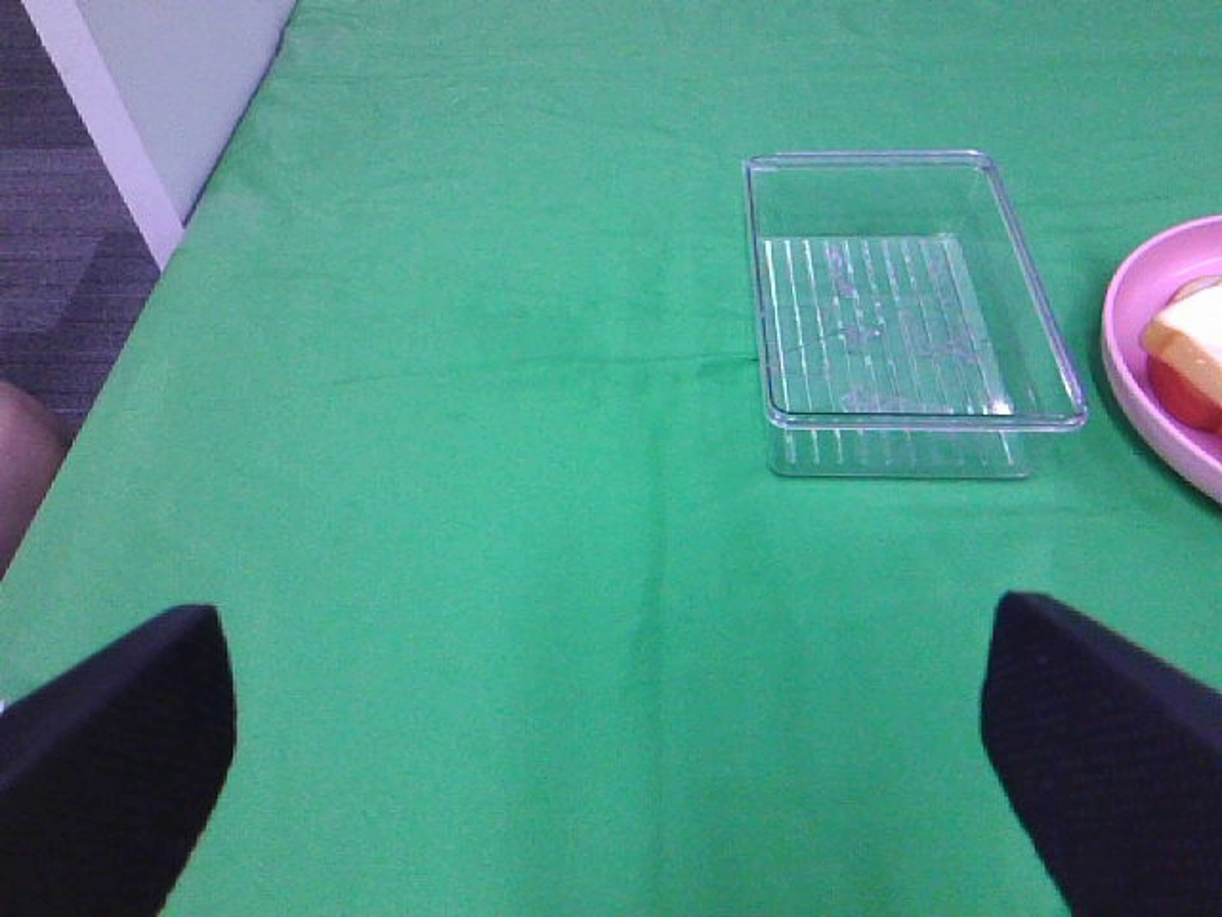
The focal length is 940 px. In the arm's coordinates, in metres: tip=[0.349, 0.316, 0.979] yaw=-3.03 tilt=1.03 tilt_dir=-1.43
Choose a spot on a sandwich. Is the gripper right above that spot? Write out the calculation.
Sandwich: at (1192, 344)
Spot straight below the gripper: below the image
Offset right in the image ≈ 0.272 m
Offset up in the image ≈ 0.255 m
Image right, in the arm's axes = (cos(yaw), sin(yaw)) = (cos(-3.03), sin(-3.03)) = (-0.994, -0.111)
Image up, in the arm's axes = (-sin(yaw), cos(yaw)) = (0.111, -0.994)
Move = offset right × image right + offset up × image up = 0.272 × (-0.994, -0.111) + 0.255 × (0.111, -0.994) = (-0.242, -0.284) m
Target = tip + move = (0.349, 0.316) + (-0.242, -0.284) = (0.107, 0.032) m
Length of the move = √((-0.242)² + (-0.284)²) = 0.373 m
Lined up (within 0.02 m)? 0.373 ≥ 0.02, so no
